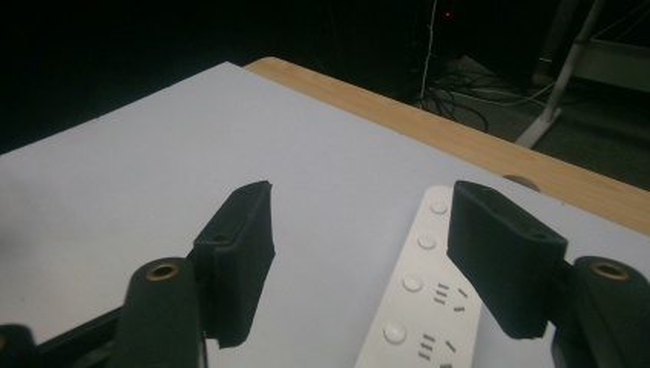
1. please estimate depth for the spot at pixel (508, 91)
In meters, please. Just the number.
1.57
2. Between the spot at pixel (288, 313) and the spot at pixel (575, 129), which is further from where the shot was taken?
spot at pixel (575, 129)
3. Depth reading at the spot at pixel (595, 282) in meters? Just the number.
0.06
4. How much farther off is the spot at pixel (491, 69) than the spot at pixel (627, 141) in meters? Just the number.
0.23
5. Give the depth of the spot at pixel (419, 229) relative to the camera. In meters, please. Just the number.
0.28
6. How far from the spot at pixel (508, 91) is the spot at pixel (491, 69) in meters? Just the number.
0.17
